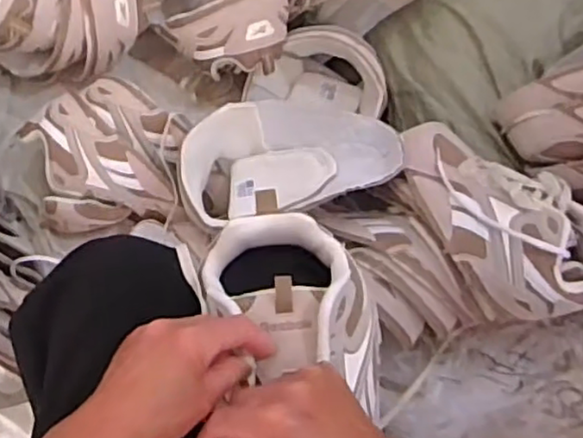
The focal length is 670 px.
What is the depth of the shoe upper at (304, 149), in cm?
76.0
